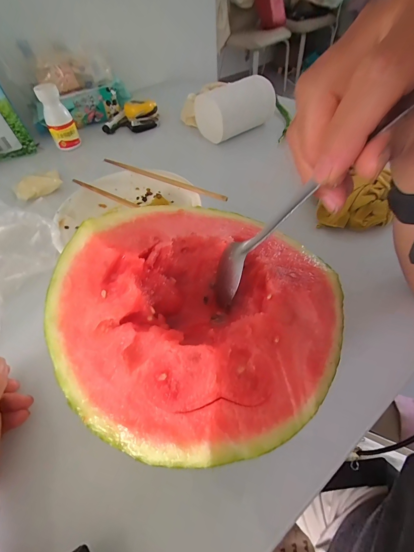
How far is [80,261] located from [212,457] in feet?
0.50

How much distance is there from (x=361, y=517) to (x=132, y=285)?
1.404 ft

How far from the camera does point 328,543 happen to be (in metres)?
0.36

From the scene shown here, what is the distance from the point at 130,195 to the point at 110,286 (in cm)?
30.6

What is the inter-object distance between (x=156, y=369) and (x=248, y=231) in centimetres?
14.2

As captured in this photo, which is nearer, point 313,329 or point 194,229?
point 313,329

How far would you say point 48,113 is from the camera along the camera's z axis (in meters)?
0.53

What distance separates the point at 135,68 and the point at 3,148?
1.188ft

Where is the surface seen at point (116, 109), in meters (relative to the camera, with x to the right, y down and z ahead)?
(-0.217, -0.398, 0.643)

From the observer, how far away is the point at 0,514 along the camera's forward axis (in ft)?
0.68

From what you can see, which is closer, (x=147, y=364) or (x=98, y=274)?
(x=147, y=364)

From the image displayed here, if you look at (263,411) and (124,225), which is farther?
(124,225)

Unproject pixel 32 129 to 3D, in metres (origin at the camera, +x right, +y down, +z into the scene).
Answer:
(-0.381, -0.320, 0.589)

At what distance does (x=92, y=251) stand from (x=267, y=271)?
0.428ft

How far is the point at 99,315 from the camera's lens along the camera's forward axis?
179 mm

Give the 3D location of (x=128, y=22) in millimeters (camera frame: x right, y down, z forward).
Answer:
(-167, -535, 569)

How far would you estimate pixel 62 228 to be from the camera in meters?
0.38

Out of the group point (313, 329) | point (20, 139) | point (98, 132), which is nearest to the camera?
point (313, 329)

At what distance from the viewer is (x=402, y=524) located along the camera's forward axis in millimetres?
228

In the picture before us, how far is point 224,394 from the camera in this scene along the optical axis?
150mm

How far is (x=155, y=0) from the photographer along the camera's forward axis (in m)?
0.49

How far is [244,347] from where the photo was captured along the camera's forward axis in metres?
0.16

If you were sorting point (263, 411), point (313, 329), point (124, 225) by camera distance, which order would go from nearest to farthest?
point (263, 411)
point (313, 329)
point (124, 225)
